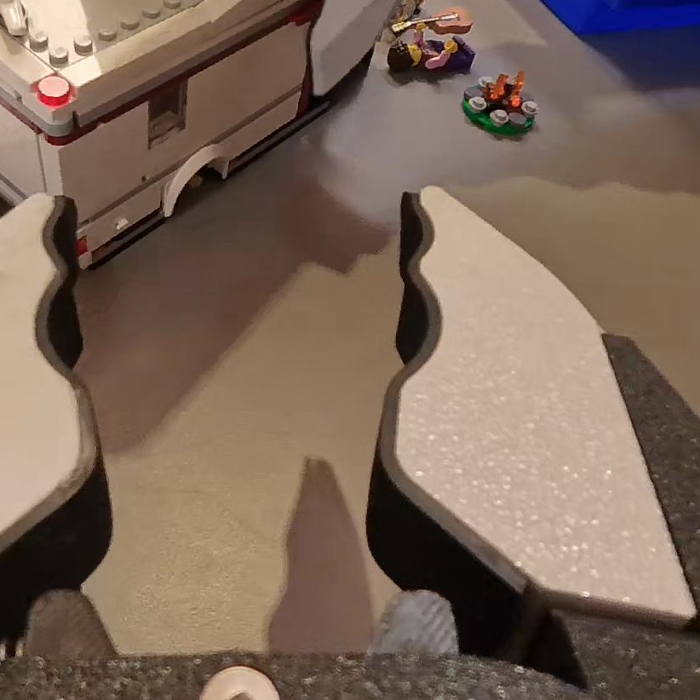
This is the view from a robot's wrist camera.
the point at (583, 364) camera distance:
92 mm.
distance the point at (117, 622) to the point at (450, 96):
251 mm.
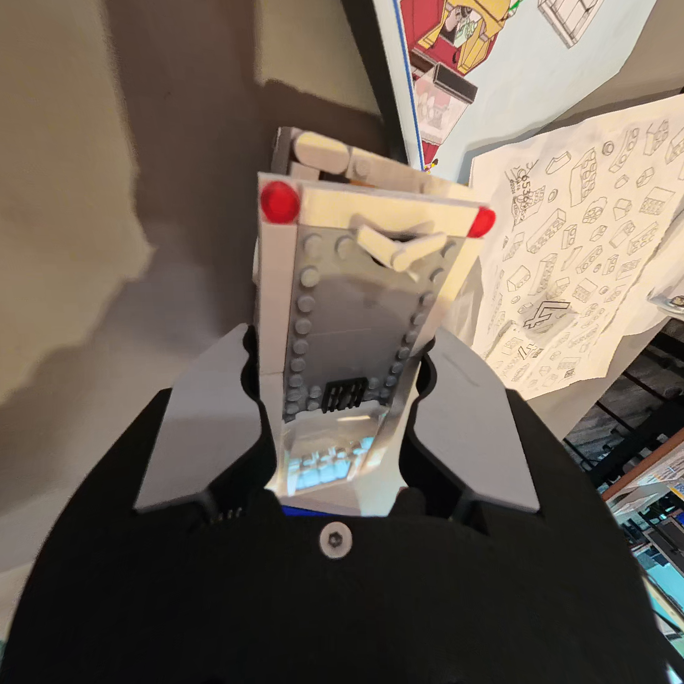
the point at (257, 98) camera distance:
120 mm.
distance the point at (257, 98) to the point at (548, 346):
285 mm.
